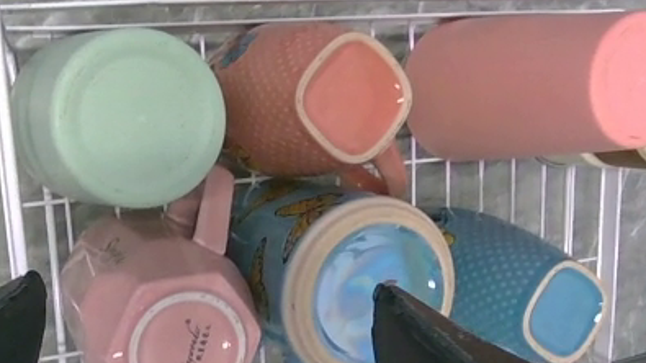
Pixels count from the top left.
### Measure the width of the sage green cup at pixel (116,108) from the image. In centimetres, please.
I'd estimate 8.0 centimetres.

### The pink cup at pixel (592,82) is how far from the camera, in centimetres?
Around 27.2 centimetres.

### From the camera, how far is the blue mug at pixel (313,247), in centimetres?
Around 26.0 centimetres.

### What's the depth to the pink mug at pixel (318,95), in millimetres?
The depth is 261 millimetres.

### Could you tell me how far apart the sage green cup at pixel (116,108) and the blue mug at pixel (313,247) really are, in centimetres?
About 9.9 centimetres, straight-line.

